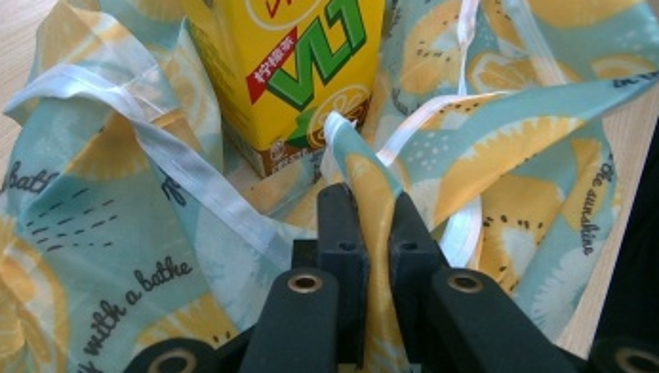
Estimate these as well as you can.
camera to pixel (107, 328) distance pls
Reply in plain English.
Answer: The depth is 12 centimeters.
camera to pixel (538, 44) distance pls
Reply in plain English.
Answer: The depth is 15 centimeters.
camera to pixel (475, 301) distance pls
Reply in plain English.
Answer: The depth is 7 centimeters.
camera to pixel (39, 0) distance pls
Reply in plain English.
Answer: The depth is 27 centimeters.
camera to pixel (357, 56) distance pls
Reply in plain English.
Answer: The depth is 17 centimeters.
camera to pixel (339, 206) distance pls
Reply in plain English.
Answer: The depth is 9 centimeters.
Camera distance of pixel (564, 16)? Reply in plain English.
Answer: 14 centimeters, roughly.
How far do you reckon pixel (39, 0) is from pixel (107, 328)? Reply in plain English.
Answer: Roughly 25 centimeters.
